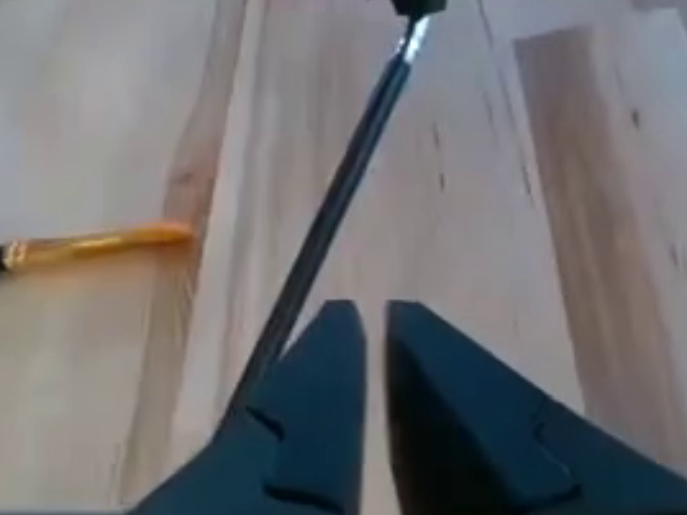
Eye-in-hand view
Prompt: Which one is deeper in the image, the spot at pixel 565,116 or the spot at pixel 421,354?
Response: spot at pixel 565,116

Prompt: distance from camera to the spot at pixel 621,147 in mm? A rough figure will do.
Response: 200

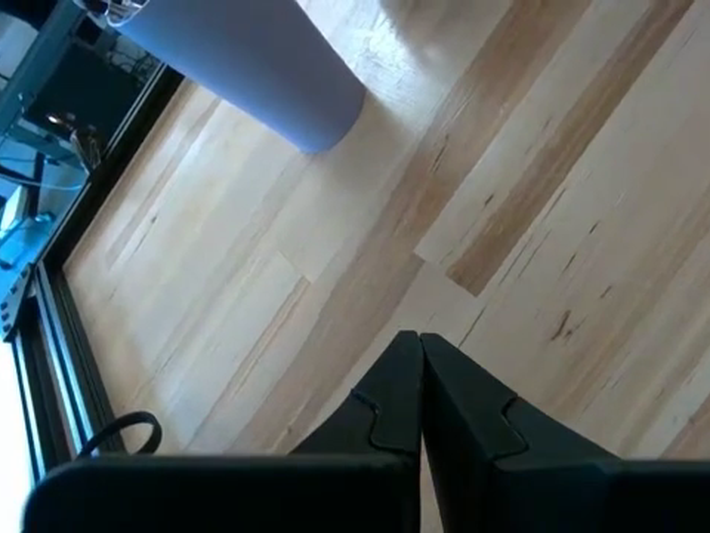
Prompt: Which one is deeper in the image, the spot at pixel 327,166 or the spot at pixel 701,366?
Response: spot at pixel 327,166

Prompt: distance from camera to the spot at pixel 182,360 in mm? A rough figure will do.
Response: 320

